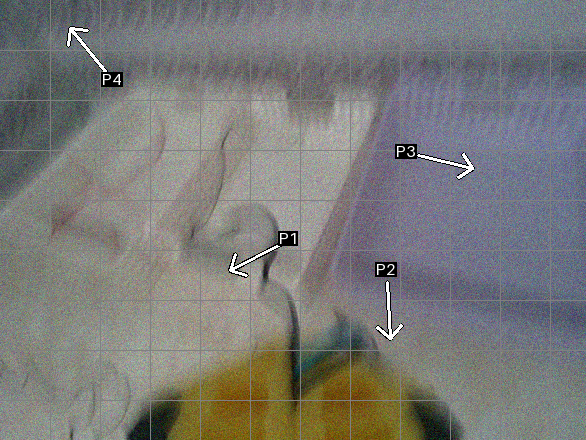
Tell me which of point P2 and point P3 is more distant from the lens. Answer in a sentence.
From the camera's viewpoint, the farther of point P2 and point P3 is point P3.

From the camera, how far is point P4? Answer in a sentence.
The distance between the lens and point P4 is 66.2 centimeters.

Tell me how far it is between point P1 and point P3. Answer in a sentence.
The Euclidean distance from point P1 to point P3 measures 35.3 centimeters.

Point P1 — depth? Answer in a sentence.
The distance from the camera to point P1 is 38.0 centimeters.

